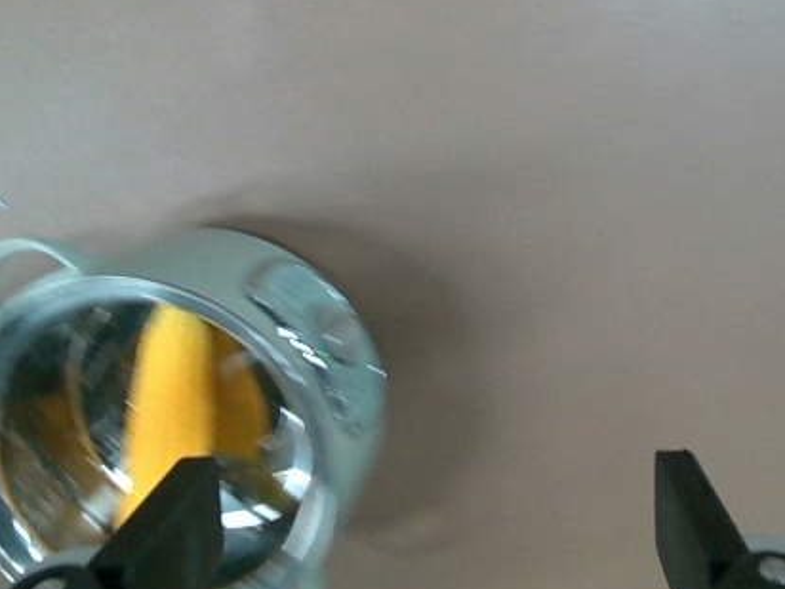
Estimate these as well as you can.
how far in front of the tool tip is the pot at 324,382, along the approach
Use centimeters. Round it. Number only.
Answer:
27
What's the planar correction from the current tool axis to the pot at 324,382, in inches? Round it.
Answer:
left 3, down 3
